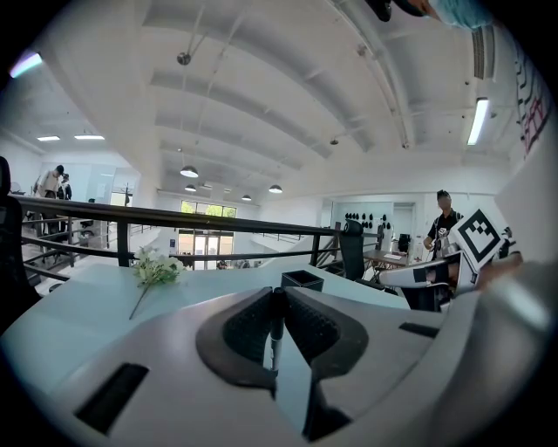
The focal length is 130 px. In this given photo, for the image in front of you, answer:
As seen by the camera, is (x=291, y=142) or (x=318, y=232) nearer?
(x=318, y=232)

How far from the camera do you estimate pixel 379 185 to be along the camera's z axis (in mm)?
3386

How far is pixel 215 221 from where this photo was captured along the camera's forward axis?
69.1 cm

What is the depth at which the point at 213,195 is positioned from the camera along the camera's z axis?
6.282 m

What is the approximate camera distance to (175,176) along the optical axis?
527.7cm

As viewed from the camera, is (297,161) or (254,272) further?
(297,161)

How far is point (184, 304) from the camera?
1.011ft

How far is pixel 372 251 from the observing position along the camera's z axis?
1.913m

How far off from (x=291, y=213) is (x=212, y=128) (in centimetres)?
474.3

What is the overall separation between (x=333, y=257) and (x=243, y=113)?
5236 millimetres

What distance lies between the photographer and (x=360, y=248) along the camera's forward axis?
1391 mm

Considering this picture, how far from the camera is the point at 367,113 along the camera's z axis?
7.289 feet

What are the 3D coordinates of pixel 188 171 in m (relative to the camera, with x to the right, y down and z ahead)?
(-2.607, -1.510, 3.248)

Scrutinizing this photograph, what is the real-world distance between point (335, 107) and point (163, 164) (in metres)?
6.983

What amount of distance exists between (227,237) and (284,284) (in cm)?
781.8

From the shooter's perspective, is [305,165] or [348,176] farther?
[305,165]

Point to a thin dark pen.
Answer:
[275,331]

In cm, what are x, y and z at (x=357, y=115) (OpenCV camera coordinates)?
(192.5, -265.8, 242.1)
